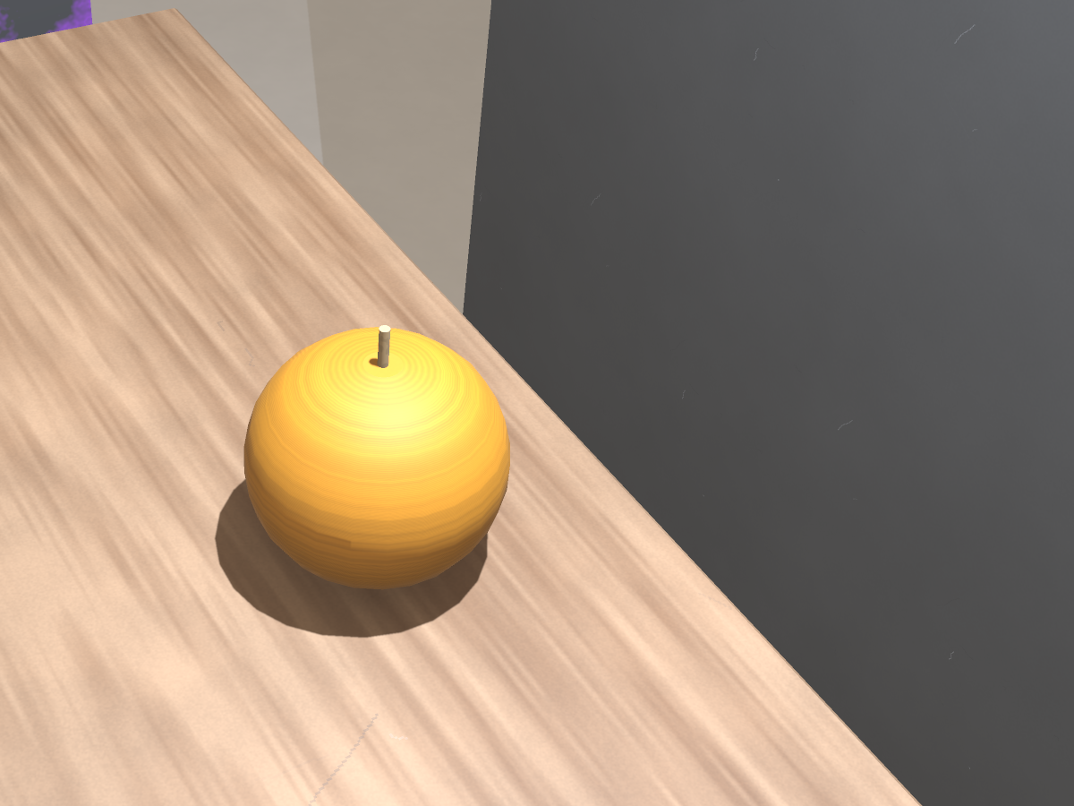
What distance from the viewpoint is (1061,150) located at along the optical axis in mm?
454

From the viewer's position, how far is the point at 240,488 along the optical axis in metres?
0.407

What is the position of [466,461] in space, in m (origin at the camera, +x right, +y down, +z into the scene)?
(-0.015, 0.013, 0.357)

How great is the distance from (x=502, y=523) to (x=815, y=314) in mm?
200

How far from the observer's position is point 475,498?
36.1 cm

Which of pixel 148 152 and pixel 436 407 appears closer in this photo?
pixel 436 407

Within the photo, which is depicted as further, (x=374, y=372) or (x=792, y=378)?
(x=792, y=378)

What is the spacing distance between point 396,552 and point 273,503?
0.096 feet

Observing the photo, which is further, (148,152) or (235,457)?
(148,152)

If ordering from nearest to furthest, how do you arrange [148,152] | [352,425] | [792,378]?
[352,425], [148,152], [792,378]

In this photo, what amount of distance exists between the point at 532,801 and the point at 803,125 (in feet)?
0.912

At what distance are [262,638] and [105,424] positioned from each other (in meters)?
0.083

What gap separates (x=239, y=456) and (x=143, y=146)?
147 mm

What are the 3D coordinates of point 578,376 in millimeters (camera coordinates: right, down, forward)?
(18, -12, 716)

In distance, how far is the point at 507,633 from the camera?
1.247 feet

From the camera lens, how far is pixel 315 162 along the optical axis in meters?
0.519

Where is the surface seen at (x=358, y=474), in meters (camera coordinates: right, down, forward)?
(-0.038, 0.015, 0.348)

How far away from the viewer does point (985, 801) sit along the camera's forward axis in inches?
22.39

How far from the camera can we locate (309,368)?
0.362m

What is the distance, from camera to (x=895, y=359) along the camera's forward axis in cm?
53.8

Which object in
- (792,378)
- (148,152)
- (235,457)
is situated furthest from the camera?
(792,378)

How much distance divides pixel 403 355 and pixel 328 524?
0.042 metres

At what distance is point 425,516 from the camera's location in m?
0.354
